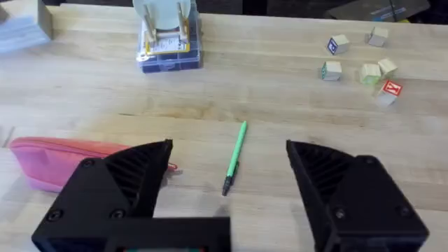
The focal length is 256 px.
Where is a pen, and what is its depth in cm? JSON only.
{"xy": [234, 157], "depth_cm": 45.5}
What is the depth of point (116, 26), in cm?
64.3
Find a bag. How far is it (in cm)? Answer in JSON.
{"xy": [64, 157], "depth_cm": 37.8}
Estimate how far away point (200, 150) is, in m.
0.47
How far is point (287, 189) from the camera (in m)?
0.43
